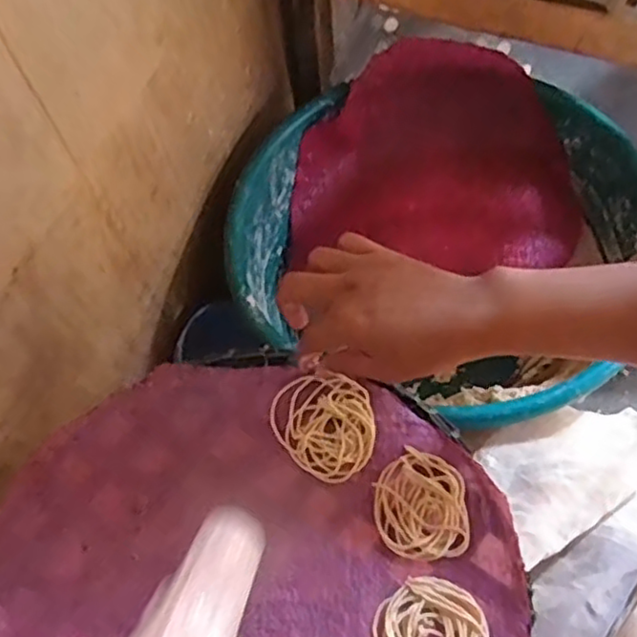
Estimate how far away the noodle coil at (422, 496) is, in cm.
46.7
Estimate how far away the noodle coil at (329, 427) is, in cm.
49.4
